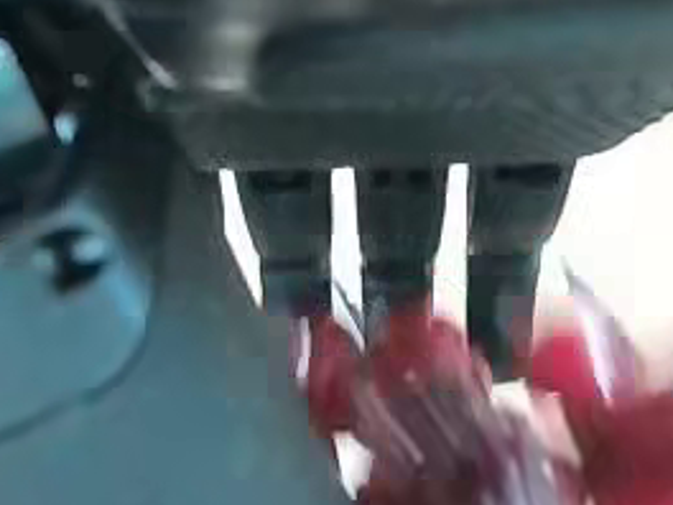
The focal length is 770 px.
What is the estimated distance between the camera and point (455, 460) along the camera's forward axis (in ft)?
0.299

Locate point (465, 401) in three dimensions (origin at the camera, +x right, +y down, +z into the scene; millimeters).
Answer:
(16, 18, 93)

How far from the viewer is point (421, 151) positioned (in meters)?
0.079

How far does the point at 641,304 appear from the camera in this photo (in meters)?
0.198

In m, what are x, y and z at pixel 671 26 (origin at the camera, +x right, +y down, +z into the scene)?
(0.021, -0.014, 0.053)

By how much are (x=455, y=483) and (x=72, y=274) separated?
0.058 m

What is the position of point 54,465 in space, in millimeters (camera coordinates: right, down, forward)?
(-20, 15, 51)

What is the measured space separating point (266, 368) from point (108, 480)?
1.6cm

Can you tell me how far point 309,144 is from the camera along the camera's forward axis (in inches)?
3.01

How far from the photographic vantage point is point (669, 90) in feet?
0.203

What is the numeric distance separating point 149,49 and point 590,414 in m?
0.067

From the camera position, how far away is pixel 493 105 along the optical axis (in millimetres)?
66

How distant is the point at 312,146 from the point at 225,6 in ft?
0.090

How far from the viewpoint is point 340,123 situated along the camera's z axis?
7.6cm

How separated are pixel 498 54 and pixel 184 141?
0.026 m

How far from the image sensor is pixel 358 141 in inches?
3.04

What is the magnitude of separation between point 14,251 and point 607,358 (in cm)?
7.8

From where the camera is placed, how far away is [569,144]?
76 mm
